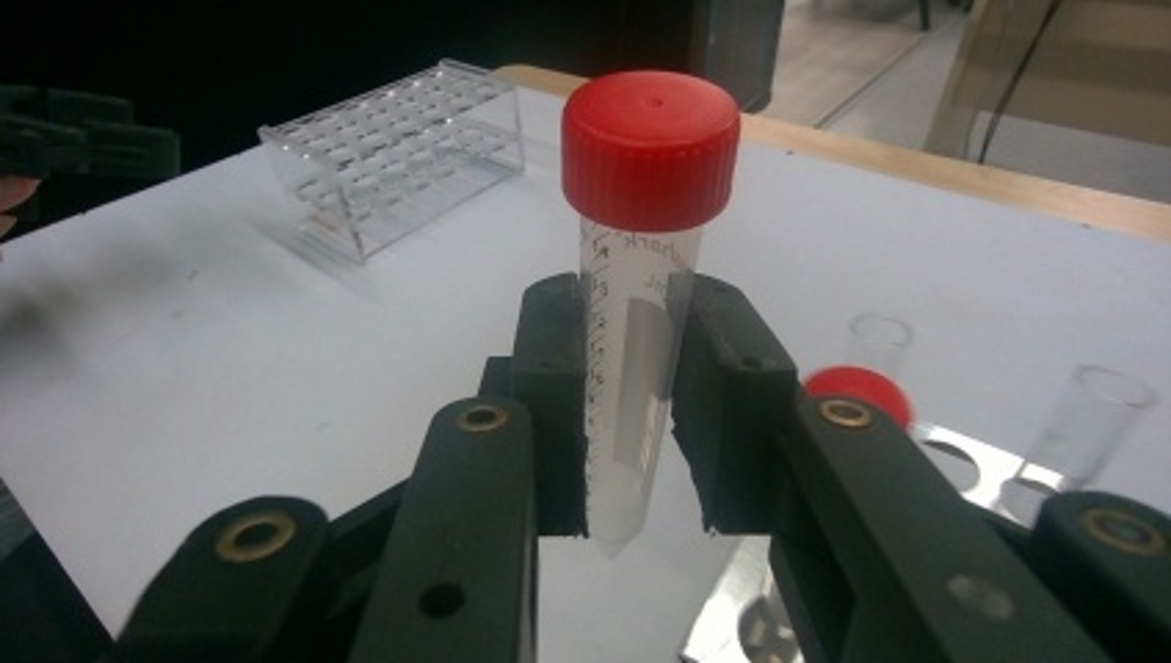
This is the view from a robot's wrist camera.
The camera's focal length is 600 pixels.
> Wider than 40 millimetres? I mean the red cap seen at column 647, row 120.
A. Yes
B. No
B
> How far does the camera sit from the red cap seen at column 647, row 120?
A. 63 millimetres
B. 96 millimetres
A
